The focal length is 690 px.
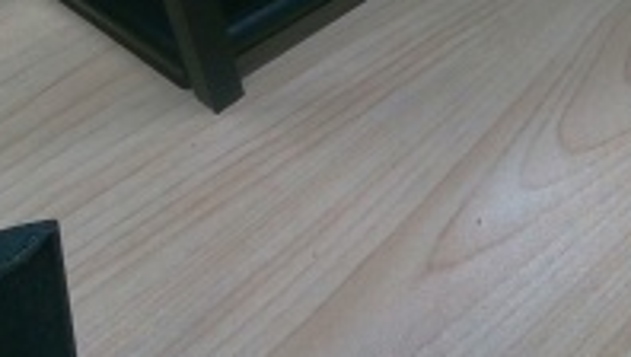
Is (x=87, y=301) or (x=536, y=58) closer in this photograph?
(x=87, y=301)

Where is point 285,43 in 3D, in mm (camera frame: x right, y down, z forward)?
(-9, -40, 207)

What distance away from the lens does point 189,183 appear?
0.568ft

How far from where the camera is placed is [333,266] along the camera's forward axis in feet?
0.491

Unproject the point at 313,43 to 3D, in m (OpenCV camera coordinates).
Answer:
(0.000, -0.040, 0.207)

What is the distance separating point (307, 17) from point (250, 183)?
64 millimetres

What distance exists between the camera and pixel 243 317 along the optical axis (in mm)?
144

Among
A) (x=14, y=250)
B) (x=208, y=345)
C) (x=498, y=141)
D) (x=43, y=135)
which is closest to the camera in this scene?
(x=14, y=250)

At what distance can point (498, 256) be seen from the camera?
14.6 cm

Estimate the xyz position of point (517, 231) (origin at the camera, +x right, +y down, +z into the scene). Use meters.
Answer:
(0.044, 0.012, 0.149)

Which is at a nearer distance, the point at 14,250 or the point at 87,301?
the point at 14,250

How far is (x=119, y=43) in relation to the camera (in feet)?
0.716

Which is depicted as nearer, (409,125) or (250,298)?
(250,298)

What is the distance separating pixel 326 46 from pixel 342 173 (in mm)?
52

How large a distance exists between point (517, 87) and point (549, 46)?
20 millimetres

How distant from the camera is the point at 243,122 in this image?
0.187 meters

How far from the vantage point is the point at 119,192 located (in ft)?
0.571

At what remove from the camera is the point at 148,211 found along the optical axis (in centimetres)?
16.8

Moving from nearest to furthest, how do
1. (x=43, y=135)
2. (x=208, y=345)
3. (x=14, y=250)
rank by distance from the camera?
(x=14, y=250) < (x=208, y=345) < (x=43, y=135)

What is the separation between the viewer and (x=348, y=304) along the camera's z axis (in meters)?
0.142

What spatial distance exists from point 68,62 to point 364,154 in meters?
0.104

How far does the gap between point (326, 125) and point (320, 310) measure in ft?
0.185
